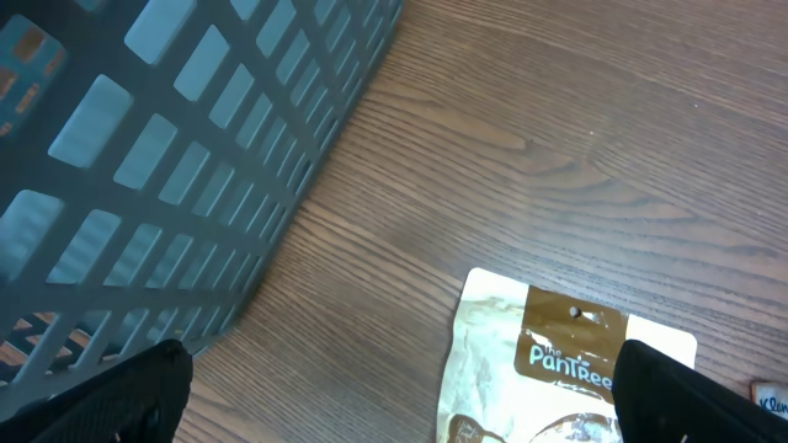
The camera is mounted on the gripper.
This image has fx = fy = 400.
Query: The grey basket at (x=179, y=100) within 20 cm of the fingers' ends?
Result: yes
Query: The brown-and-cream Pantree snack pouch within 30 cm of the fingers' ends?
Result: yes
